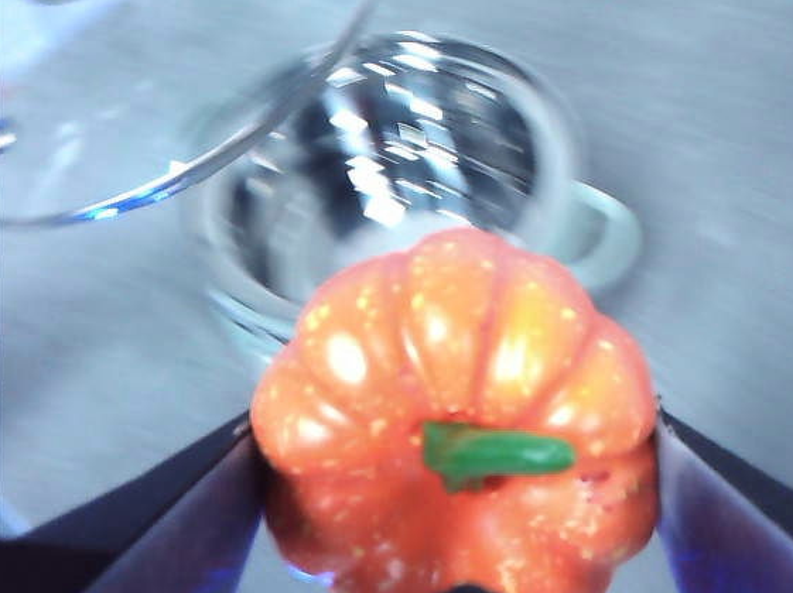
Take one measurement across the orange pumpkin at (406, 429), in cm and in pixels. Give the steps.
Real span ≈ 7.6 cm
Opposite edges: (253, 429), (652, 429)
Span in pixels = 652 - 253 = 399 px
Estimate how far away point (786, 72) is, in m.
0.575
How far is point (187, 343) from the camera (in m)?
0.496
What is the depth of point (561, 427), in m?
0.115
